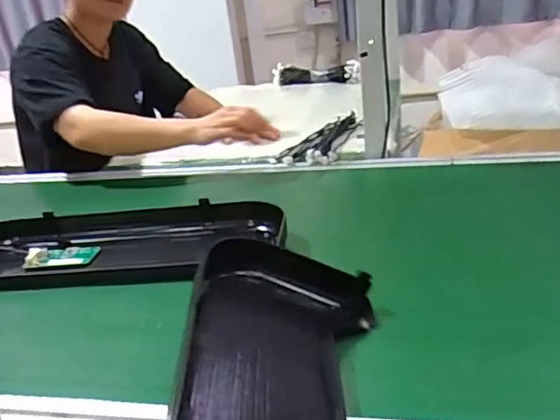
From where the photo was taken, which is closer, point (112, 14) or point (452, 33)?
point (112, 14)

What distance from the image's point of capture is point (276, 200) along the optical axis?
106.5cm

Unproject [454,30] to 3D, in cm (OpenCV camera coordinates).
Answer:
(82.7, -85.1, 265.7)

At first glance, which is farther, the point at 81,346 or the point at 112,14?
the point at 112,14

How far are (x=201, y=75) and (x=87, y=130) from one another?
4.827 feet

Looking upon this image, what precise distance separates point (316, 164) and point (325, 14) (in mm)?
1917

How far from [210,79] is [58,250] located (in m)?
1.79

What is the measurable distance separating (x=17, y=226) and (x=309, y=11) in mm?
2242

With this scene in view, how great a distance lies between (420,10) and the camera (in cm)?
267.1

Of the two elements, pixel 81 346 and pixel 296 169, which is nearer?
pixel 81 346

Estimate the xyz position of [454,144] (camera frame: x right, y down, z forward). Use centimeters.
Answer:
(60.3, -22.6, 194.0)

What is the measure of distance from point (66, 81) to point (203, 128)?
336 mm

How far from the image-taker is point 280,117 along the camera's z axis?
141.9cm

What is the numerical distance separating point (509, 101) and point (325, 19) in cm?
119.8

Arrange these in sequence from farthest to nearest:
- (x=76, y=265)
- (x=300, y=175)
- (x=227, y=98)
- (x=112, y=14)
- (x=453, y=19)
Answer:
1. (x=453, y=19)
2. (x=227, y=98)
3. (x=112, y=14)
4. (x=300, y=175)
5. (x=76, y=265)

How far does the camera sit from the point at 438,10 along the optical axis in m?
2.65

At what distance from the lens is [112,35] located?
1.37m

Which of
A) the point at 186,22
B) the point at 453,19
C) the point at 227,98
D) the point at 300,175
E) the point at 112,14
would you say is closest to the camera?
the point at 300,175

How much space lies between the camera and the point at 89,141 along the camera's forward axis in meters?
1.06

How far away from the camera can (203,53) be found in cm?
244.2

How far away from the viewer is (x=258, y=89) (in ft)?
5.73

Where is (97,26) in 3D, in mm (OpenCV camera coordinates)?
(-409, -411, 1278)

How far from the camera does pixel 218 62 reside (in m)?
2.49
